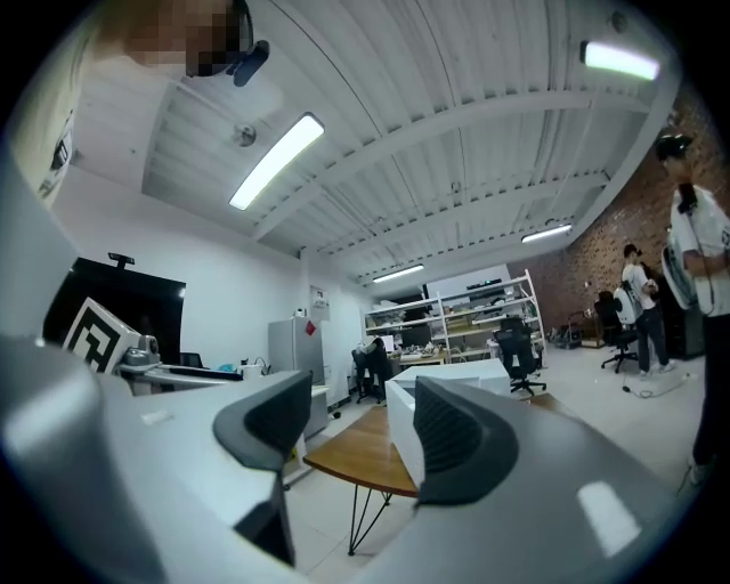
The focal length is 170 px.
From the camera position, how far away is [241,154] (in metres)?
1.641

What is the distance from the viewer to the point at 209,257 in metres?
2.232

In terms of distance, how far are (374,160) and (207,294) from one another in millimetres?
3118

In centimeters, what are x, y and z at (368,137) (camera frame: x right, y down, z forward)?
(7.3, -173.5, 180.4)

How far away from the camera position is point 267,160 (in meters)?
1.495

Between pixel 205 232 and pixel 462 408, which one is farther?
pixel 205 232

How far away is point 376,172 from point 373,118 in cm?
84.4

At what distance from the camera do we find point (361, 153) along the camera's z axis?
1940 mm

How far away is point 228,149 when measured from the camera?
1527mm

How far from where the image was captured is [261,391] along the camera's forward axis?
0.061 meters

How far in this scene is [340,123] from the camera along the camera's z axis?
63.55 inches

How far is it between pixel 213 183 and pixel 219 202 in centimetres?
38.6

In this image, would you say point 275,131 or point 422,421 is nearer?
point 422,421

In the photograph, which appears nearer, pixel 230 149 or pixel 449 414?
pixel 449 414

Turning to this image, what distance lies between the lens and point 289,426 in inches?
2.61

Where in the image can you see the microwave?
[406,431]

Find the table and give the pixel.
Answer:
(353,446)

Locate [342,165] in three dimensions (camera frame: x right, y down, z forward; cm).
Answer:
(-27.6, -148.6, 207.7)

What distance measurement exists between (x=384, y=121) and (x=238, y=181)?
2.143 m
